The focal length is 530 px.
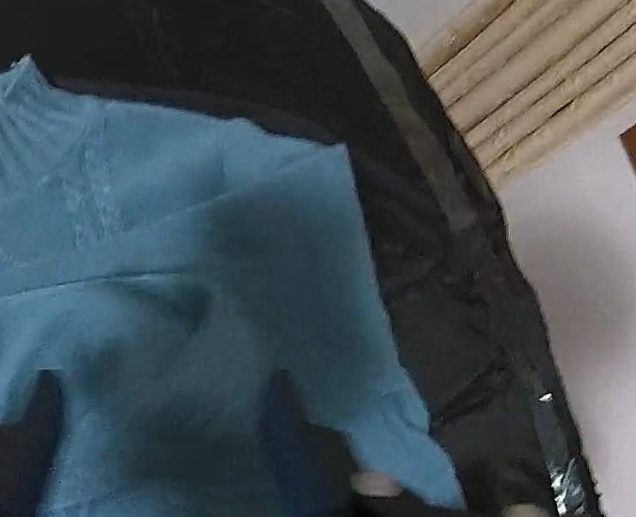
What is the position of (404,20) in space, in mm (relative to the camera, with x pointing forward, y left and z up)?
(1141, -228, 538)

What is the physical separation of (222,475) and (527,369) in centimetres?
33.5

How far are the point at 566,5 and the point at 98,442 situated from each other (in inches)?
44.30

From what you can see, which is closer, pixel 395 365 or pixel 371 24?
pixel 395 365

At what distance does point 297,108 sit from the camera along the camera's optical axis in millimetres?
395

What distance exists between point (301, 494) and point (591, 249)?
1146 mm

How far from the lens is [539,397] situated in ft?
1.531

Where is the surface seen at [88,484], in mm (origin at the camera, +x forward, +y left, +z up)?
(192, 90, -96)

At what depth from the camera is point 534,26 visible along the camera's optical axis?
99.9cm

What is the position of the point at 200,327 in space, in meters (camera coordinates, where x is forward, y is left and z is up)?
(0.253, 0.057, -0.034)

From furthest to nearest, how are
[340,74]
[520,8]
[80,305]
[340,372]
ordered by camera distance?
[520,8], [340,74], [340,372], [80,305]

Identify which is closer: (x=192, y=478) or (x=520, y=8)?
(x=192, y=478)

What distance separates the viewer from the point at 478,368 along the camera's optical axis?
0.413 meters

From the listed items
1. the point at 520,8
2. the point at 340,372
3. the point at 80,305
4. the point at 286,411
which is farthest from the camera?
the point at 520,8

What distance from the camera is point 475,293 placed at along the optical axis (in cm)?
44.8

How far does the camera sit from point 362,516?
8.2 centimetres

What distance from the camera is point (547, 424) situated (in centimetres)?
46.3

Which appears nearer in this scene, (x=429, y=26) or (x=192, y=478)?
(x=192, y=478)

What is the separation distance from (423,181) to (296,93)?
0.137 meters

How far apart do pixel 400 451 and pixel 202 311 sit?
6.00 inches

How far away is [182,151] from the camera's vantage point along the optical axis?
29.7 centimetres

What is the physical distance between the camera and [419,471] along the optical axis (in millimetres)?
312

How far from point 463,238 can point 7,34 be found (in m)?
0.395
